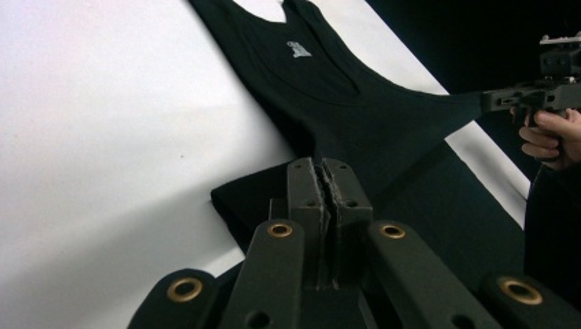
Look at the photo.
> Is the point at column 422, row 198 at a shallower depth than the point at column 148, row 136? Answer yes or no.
no
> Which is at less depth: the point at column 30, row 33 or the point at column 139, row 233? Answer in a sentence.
The point at column 139, row 233 is closest.
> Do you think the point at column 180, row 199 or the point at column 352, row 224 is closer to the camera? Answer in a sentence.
The point at column 352, row 224 is closer.
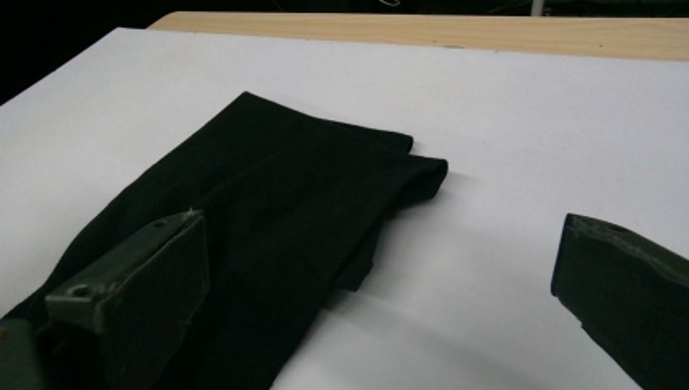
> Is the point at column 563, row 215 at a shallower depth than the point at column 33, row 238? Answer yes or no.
yes
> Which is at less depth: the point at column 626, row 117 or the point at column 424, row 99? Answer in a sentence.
The point at column 626, row 117 is closest.
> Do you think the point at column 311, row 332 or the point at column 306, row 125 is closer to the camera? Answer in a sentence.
The point at column 311, row 332 is closer.
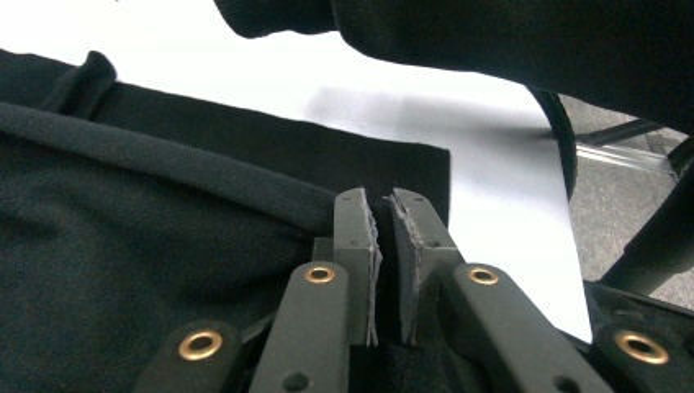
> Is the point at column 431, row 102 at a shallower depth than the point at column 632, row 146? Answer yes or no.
yes
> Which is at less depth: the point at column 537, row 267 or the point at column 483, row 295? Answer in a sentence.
The point at column 483, row 295 is closest.
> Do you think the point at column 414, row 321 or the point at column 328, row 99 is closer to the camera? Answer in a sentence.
The point at column 414, row 321 is closer.
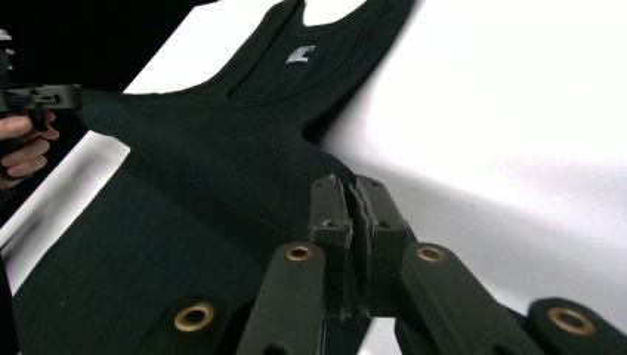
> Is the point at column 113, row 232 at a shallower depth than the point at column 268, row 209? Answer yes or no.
no
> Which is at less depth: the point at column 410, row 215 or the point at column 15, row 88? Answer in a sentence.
The point at column 410, row 215 is closest.
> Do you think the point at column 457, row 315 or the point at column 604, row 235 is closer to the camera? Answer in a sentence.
The point at column 457, row 315 is closer.
